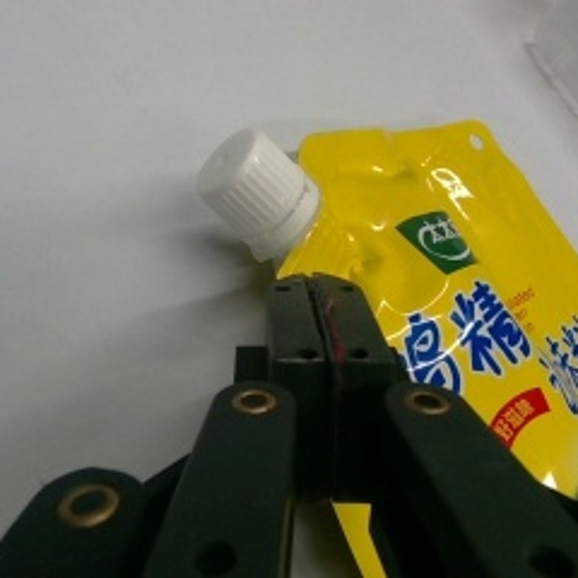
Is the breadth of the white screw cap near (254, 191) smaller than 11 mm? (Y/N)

N

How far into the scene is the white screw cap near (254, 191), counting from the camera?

0.095 m

